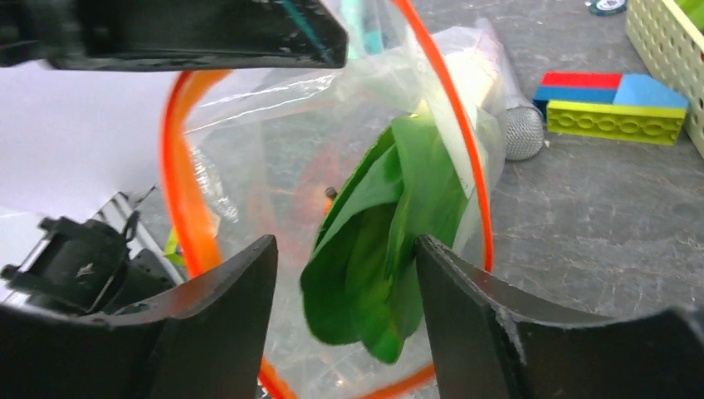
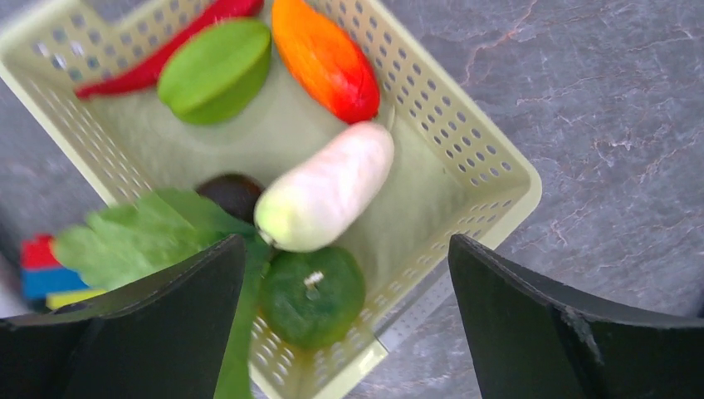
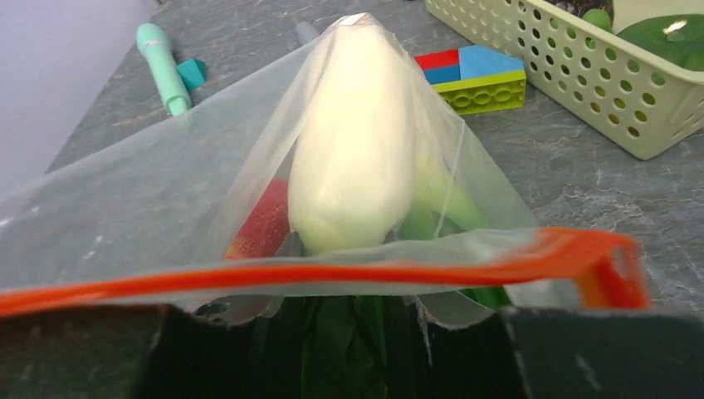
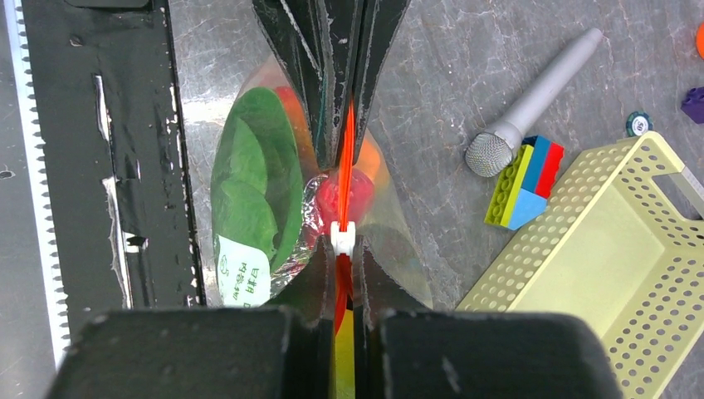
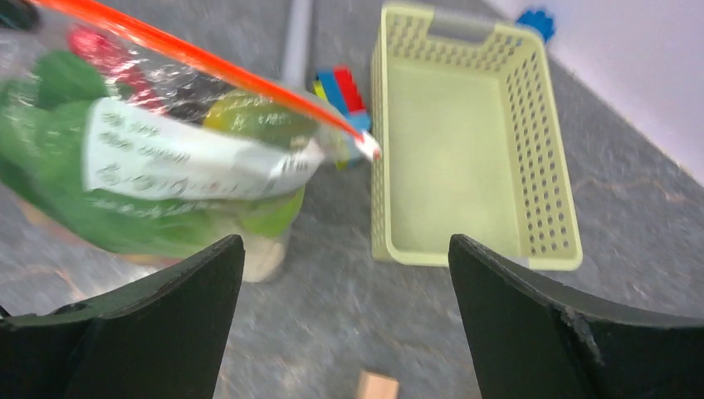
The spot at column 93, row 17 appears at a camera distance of 19 centimeters.
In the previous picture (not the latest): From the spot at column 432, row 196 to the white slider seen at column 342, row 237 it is 29 centimeters.
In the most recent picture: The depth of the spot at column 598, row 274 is 46 centimeters.
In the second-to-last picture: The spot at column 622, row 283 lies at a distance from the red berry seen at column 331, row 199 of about 50 centimeters.
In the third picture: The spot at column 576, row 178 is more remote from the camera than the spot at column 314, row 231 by 13 centimeters.
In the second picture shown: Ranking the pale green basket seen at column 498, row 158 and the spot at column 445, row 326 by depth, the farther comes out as the spot at column 445, row 326.
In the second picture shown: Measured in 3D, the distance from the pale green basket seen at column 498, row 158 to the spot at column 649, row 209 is 19 centimeters.
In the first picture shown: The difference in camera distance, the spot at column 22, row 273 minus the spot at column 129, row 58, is 20 centimeters.
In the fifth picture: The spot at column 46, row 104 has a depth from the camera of 19 centimeters.
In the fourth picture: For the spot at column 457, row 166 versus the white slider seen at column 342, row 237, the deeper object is the spot at column 457, row 166.
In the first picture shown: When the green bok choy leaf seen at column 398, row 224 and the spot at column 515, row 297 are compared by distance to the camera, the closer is the spot at column 515, row 297.
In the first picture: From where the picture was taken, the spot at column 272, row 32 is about 12 centimeters away.
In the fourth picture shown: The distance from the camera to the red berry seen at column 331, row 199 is 15 centimeters.
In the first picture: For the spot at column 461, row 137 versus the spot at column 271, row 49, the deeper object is the spot at column 461, row 137.
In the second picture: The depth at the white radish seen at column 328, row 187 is 23 centimeters.
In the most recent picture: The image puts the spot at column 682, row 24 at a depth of 45 centimeters.
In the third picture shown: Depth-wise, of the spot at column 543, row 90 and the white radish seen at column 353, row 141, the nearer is the white radish seen at column 353, row 141.
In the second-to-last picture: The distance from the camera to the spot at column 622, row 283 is 47 centimeters.
